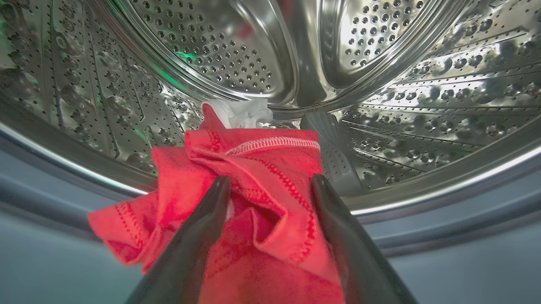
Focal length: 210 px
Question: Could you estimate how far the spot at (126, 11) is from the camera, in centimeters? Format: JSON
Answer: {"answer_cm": 27.5}

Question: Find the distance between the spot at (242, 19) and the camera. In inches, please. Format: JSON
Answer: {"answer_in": 11.8}

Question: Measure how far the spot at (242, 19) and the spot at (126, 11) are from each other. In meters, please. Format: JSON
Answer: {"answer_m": 0.163}

